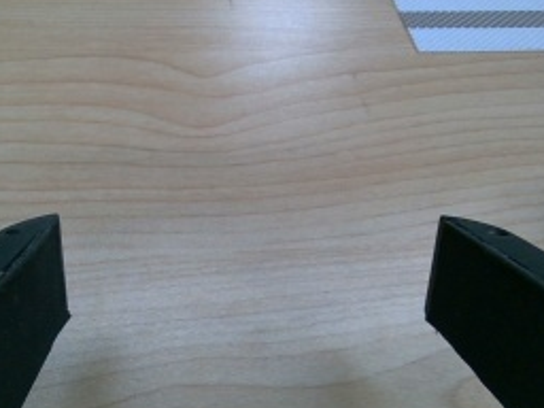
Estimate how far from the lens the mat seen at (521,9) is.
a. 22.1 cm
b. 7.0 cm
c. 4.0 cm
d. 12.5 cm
a
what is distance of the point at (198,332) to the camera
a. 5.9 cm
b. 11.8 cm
b
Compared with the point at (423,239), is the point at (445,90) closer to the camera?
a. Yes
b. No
b
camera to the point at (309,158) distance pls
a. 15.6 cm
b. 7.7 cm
a
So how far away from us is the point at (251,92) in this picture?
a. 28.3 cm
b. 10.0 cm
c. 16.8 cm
c
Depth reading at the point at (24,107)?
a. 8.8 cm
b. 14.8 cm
b
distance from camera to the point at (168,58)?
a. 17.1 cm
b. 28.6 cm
a
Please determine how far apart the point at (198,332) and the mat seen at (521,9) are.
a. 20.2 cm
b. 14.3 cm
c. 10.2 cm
a
